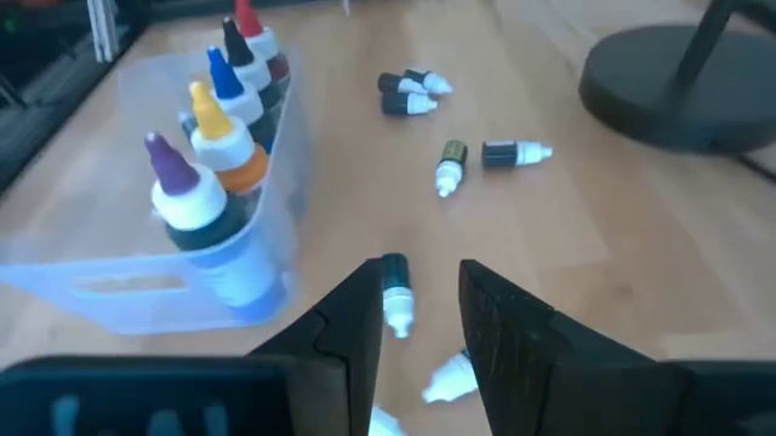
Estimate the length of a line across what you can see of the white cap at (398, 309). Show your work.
True span ≈ 2.6 cm
Endpoints: (398, 287), (398, 337)
Apparent span = 337 - 287 = 50 px
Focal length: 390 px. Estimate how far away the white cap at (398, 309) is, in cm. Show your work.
Distance from the camera = focal length · true span / apparent span = 390 · 2.6 / 50 = 20.3 cm
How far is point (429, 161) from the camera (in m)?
0.308
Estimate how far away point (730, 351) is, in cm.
19.1
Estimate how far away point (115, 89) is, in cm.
45.7
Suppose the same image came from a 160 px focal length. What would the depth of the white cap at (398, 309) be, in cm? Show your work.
Distance from the camera = focal length · true span / apparent span = 160 · 2.6 / 50 = 8.3 cm
